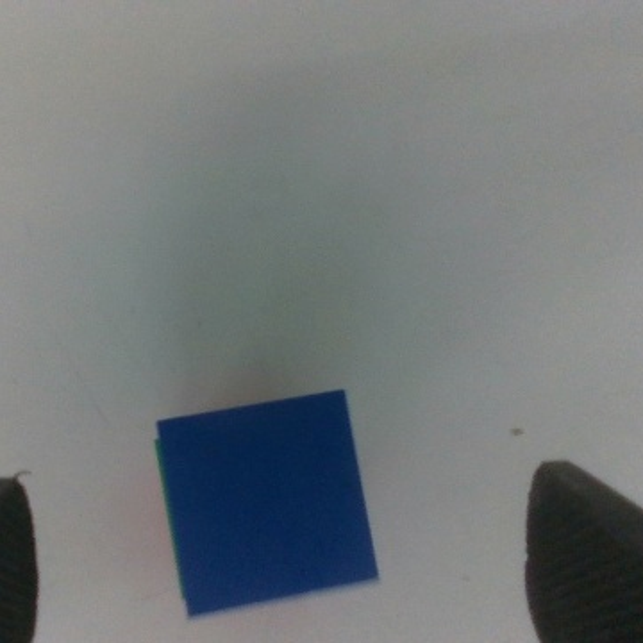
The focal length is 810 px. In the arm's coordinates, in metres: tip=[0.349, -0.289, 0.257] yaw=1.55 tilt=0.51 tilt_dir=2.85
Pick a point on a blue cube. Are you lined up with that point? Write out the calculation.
Blue cube: at (258, 461)
Spot straight below the gripper: (215, 480)
Error right in the picture ≈ 0.013 m
Error up in the picture ≈ 0.004 m
Picture right, in the arm's axes = (cos(yaw), sin(yaw)) = (cos(1.55), sin(1.55)) = (0.021, 1.000)
Picture up, in the arm's axes = (-sin(yaw), cos(yaw)) = (-1.000, 0.021)
Move = error right · picture right + error up · picture up = 0.013 · (0.021, 1.000) + 0.004 · (-1.000, 0.021) = (-0.004, 0.013) m
New position = tip + move = (0.349, -0.289) + (-0.004, 0.013) = (0.345, -0.276) m
Length of the move = √((-0.004)² + 0.013²) = 0.014 m
Lined up (within 0.02 m)? 0.014 < 0.02, so yes
